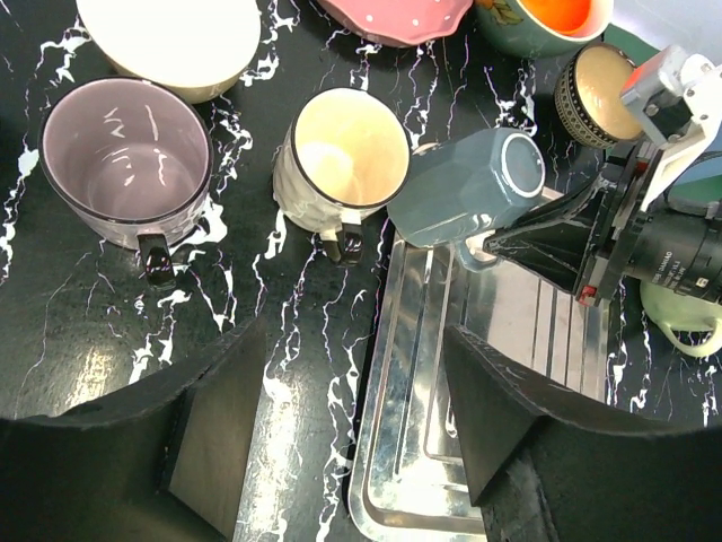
[request] What's the depth of the point at (481, 443) in this frame?
[reply] 10.6 centimetres.
[request] What's the depth of the point at (281, 376) in this frame?
[reply] 34.2 centimetres.
[request] What's the depth of the point at (678, 139) in this frame?
[reply] 22.8 centimetres.
[request] What's the depth of the point at (278, 513) in this frame?
[reply] 32.5 centimetres.
[request] What's the depth of the point at (344, 204) in this frame?
[reply] 29.1 centimetres.
[request] What's the depth of the point at (87, 147) in this frame?
[reply] 27.5 centimetres.
